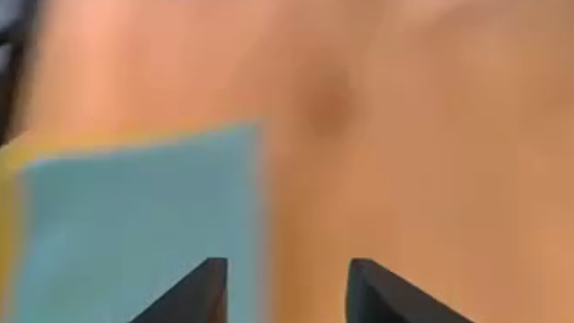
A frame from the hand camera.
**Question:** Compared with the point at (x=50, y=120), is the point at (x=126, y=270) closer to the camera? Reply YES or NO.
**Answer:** YES

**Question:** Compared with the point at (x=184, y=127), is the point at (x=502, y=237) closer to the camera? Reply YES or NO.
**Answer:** YES

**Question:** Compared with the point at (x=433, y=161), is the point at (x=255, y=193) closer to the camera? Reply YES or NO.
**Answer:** YES

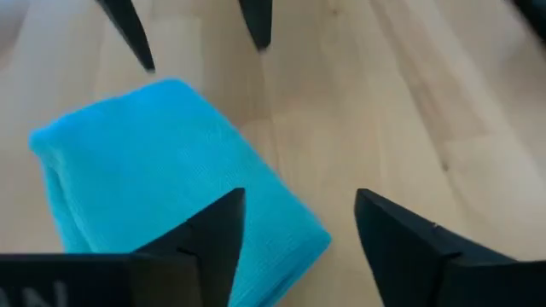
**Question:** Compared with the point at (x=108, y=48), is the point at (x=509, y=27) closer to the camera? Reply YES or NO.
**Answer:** YES

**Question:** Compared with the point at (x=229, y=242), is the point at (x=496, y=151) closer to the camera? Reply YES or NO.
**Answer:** NO

